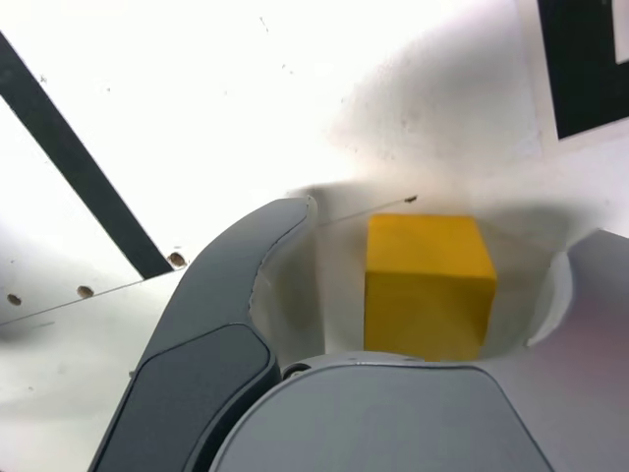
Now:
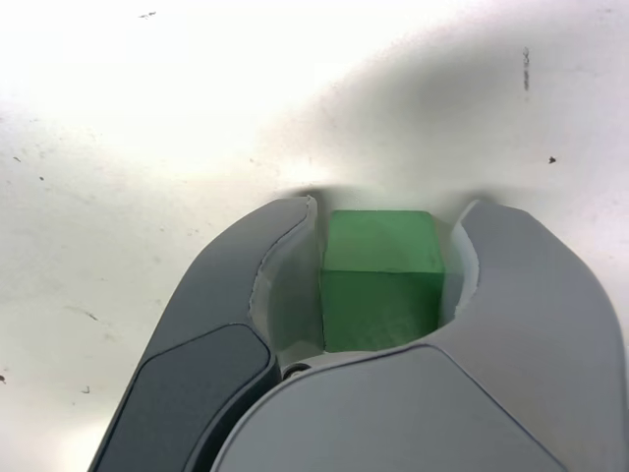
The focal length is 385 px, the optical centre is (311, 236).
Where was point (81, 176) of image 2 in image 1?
hidden
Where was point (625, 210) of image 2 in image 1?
out of view
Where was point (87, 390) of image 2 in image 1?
out of view
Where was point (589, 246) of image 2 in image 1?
out of view
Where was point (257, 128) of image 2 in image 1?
hidden
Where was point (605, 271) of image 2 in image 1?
out of view
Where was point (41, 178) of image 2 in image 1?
hidden
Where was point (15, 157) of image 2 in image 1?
hidden
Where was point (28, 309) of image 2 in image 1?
hidden
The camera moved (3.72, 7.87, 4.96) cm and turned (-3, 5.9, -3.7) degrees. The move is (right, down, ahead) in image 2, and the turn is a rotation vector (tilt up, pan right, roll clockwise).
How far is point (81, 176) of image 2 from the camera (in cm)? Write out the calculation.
Match in image 1: hidden, so can't triangulate
Depth by eye ≈ 15.9 cm
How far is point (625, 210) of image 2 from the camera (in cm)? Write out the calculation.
Match in image 1: out of view, so can't triangulate
Depth by eye ≈ 14.0 cm
